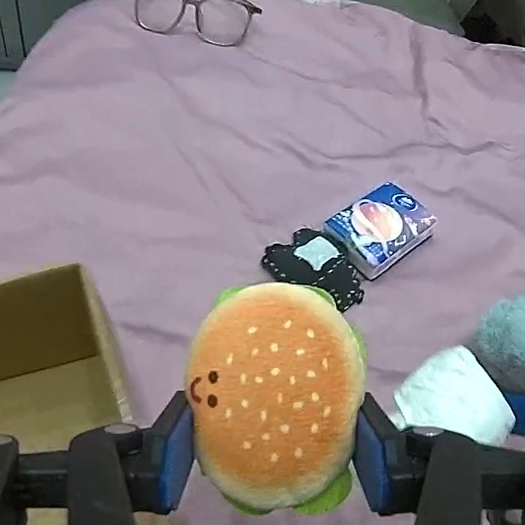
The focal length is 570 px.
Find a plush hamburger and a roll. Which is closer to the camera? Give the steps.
Plush hamburger: at (275, 399), depth ≈ 13.0 cm
Roll: at (454, 399), depth ≈ 19.0 cm
Comparison: 13.0 < 19.0
Closer to the camera: plush hamburger
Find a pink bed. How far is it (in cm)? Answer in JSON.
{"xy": [359, 127], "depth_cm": 49.3}
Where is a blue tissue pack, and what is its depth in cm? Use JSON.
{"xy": [378, 230], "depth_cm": 40.5}
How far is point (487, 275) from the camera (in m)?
0.405
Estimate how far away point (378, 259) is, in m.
0.391
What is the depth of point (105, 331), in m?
0.248
